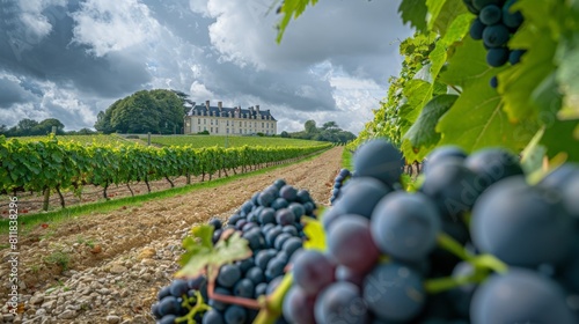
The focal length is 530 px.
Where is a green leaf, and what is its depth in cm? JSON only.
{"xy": [481, 120], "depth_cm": 55.5}
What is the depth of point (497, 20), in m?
0.552
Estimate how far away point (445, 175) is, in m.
0.544
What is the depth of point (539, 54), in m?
0.546
